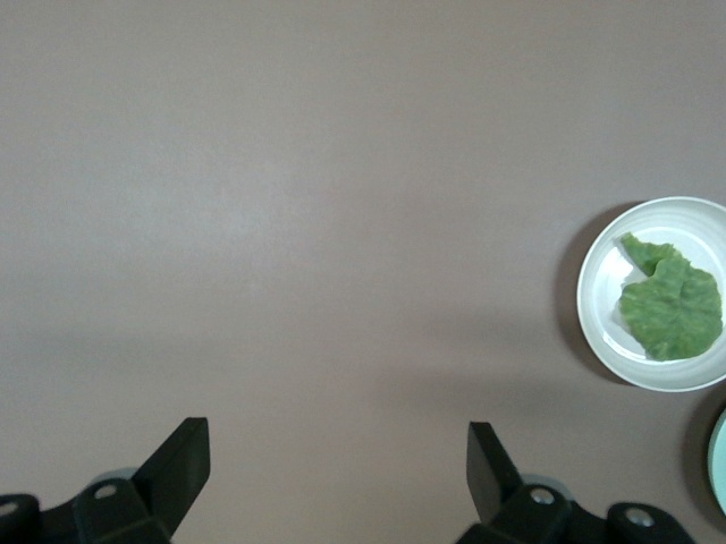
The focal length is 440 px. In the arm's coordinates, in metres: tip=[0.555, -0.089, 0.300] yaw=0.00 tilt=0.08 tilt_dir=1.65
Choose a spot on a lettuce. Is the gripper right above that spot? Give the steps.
Lettuce: at (672, 307)
Where the gripper would land: (359, 334)
Error right in the image ≈ 0.319 m
Error up in the image ≈ 0.024 m
Image right, in the arm's axes = (cos(yaw), sin(yaw)) = (cos(0.00), sin(0.00)) = (1.000, 0.000)
Image up, in the arm's axes = (-sin(yaw), cos(yaw)) = (0.000, 1.000)
Move = error right × image right + error up × image up = 0.319 × (1.000, 0.000) + 0.024 × (0.000, 1.000) = (0.319, 0.024) m
Target = tip + move = (0.555, -0.089) + (0.319, 0.024) = (0.874, -0.065) m
Length of the move = √(0.319² + 0.024²) = 0.320 m
Lined up (within 0.02 m)? 0.320 ≥ 0.02, so no
